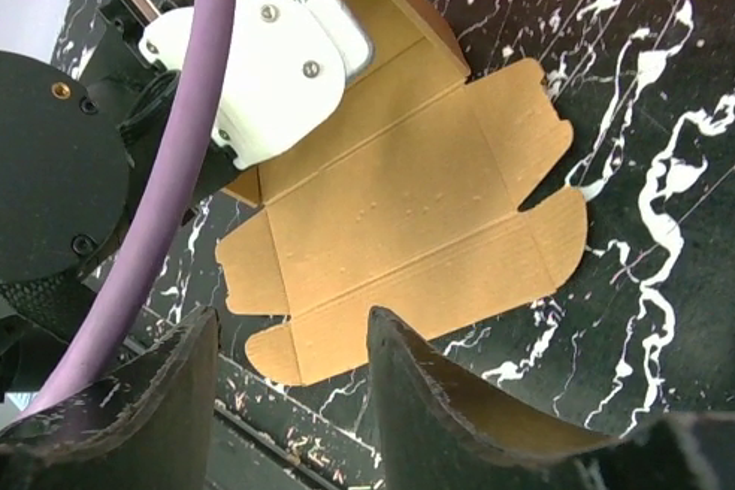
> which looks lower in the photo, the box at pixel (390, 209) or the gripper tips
The gripper tips.
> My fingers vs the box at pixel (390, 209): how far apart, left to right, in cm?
Right: 6.0 cm.
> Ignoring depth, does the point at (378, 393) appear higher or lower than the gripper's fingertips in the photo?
Lower.
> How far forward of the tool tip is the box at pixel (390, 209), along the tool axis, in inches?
Roughly 7.3 in.
